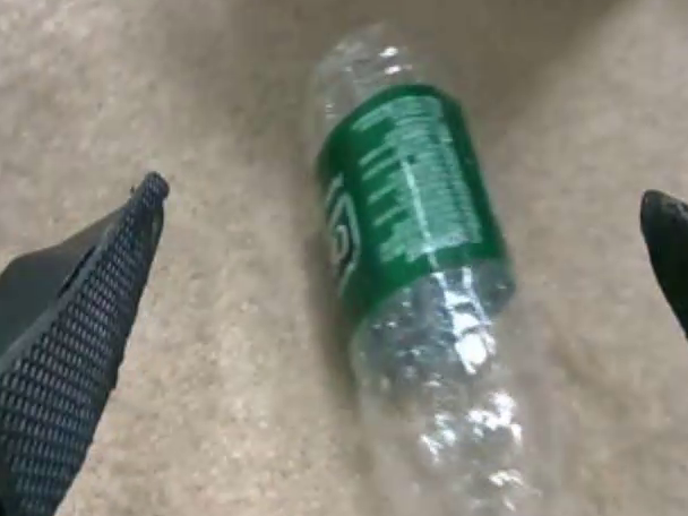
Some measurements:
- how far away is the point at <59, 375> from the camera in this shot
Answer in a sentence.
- From the viewpoint of this photo, the point at <59, 375> is 0.088 m away.
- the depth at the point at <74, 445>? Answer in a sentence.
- From the lens, the point at <74, 445> is about 0.092 m away.
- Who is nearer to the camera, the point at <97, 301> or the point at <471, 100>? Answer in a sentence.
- Of the point at <471, 100> and the point at <97, 301>, the one nearer the lens is the point at <97, 301>.
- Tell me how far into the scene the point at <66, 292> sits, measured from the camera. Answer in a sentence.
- Along the camera's viewing axis, the point at <66, 292> is 0.089 m out.
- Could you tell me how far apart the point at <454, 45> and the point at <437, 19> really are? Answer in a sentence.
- The actual distance between the point at <454, 45> and the point at <437, 19> is close to 0.017 m.
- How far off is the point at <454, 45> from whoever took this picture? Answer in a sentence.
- From the look of it, the point at <454, 45> is 0.319 m from the camera.
